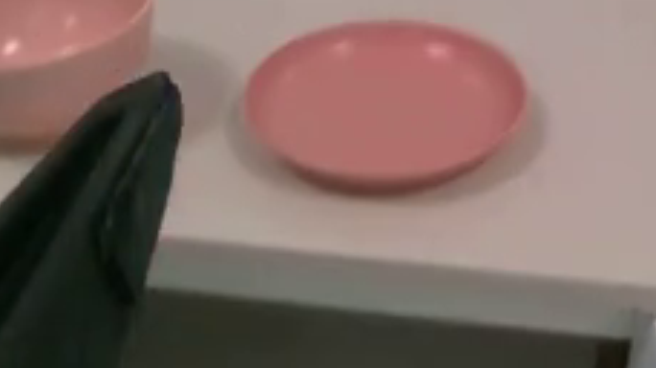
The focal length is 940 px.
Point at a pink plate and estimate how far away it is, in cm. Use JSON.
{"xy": [381, 99], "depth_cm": 59.4}
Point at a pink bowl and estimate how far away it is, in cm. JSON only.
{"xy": [15, 35], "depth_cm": 59.6}
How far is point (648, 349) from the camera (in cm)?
47.7
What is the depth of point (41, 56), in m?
0.597
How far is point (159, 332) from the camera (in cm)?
88.5
